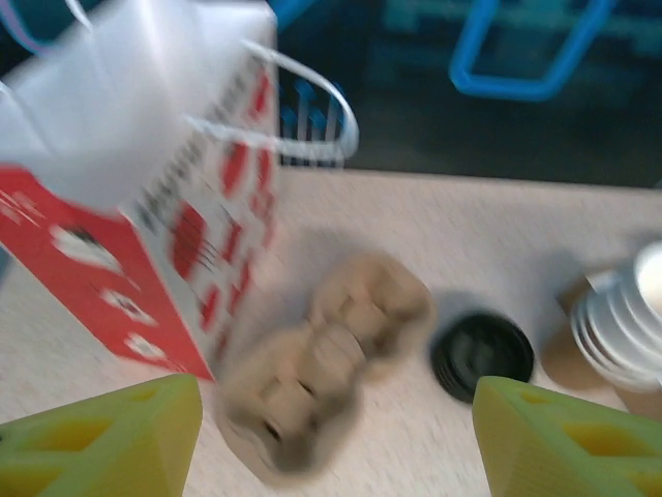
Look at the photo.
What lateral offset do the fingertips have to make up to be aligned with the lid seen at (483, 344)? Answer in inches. Best guess: 5.9 in right.
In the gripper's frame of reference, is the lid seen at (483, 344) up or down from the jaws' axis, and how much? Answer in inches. Go 7.8 in down.
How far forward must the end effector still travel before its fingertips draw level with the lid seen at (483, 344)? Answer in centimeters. 25.3 cm forward.
